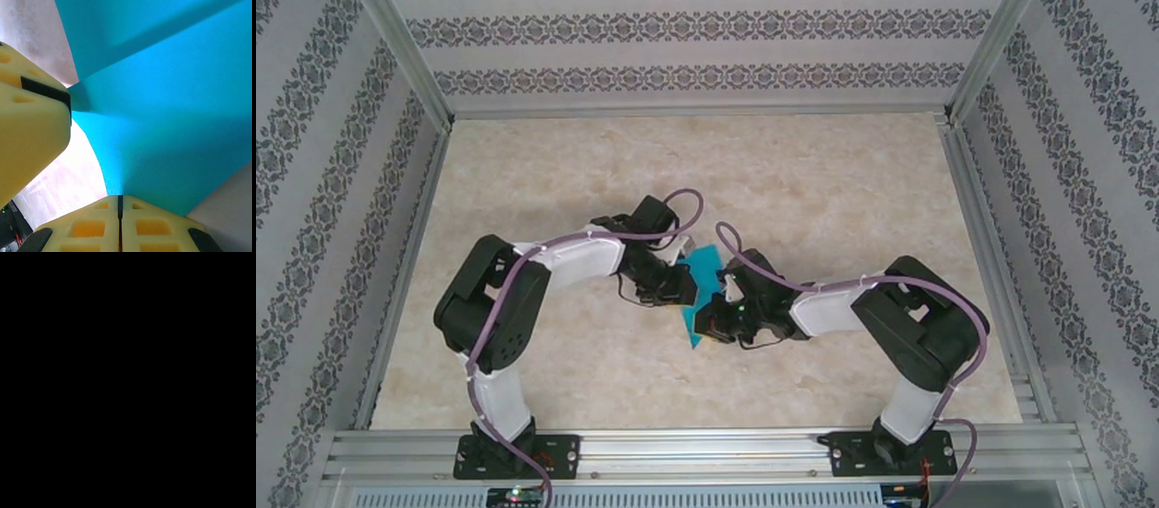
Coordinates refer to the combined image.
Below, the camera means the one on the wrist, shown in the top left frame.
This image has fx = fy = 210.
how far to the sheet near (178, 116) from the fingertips roughly 5 cm
